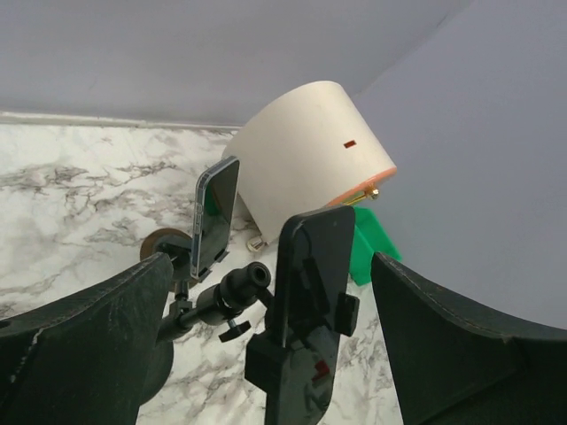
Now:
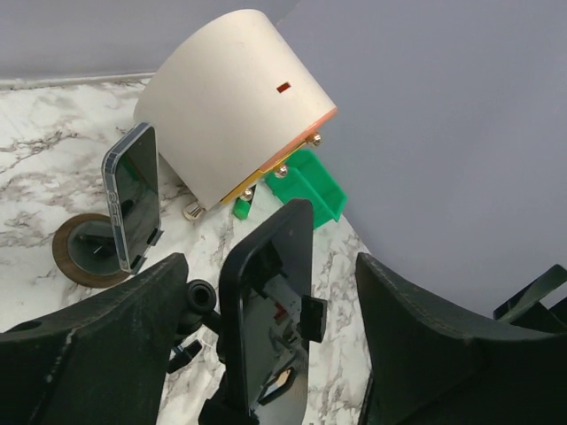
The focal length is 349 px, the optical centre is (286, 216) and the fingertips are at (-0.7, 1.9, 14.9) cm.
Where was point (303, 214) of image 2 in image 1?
[347, 214]
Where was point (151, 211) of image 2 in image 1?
[221, 237]
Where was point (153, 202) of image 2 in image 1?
[223, 232]
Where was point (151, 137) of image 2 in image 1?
[236, 170]
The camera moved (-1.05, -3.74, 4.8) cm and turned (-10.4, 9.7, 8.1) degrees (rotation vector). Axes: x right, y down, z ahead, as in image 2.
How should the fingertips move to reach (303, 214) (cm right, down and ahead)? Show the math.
Same point in image 1: (347, 214)
Lens distortion: small
Corrected for the turn = (347, 214) rotated by (10.4, -9.7, -8.1) degrees = (283, 146)
Shift in y = 146 - 214 = -68 px
Pixels from centre = 146 - 216 = -70 px
Depth = (focal length × move down - pixels from centre × move ahead) / shift = (349 × (-3.74) - (-70) × 4.8) / (-68) = (-1305.26 - (-336)) / (-68) = -969.26 / (-68) = 14.3 cm
Right of the camera = (x - centre x) × depth / focal length = (303 - 286) × 14.3 / 349 = 0.7 cm
Down from the camera = (y - centre y) × depth / focal length = (214 - 216) × 14.3 / 349 = -0.1 cm
From the fingertips = (right, down, depth) - fingertips = (0.7, -0.1, 14.3) - (-0.7, 1.9, 14.9) = (1.4, -2.0, -0.6) cm
Between the fingers? maybe
